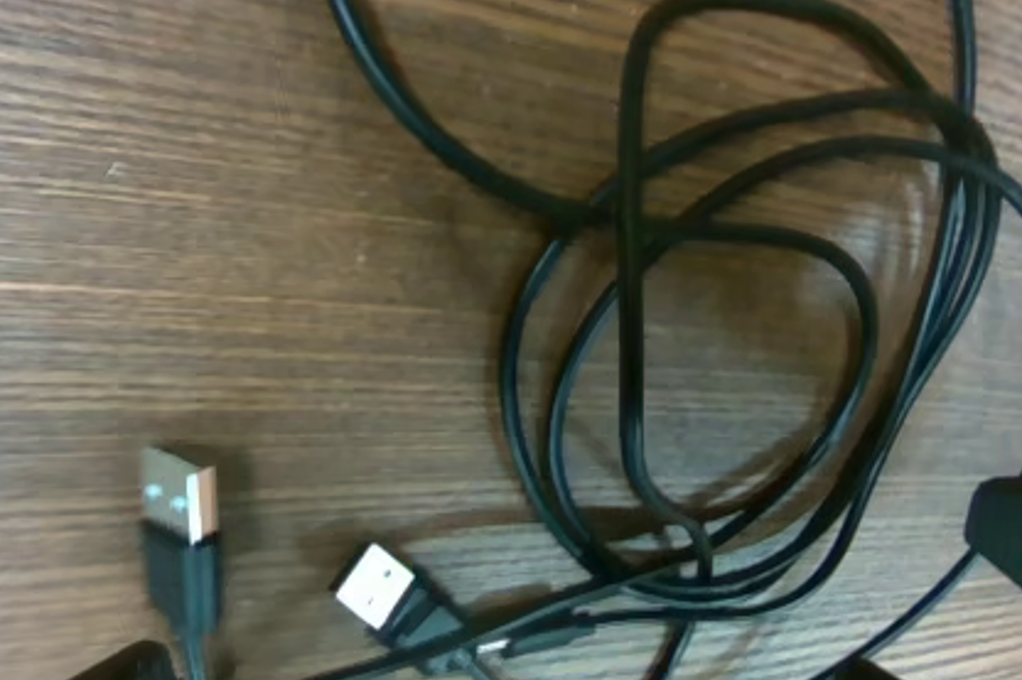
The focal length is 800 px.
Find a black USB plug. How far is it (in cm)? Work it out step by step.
Location: (180, 541)
Edges: (143, 542), (217, 542)
Apparent size = 217 - 143 = 74 px
Actual size ≈ 1.2 cm
Distance from the camera = focal length × actual size / apparent size = 800 × 1.2 / 74 = 13.0 cm
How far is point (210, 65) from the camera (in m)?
0.112
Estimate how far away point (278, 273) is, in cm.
12.6
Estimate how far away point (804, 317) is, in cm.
17.5
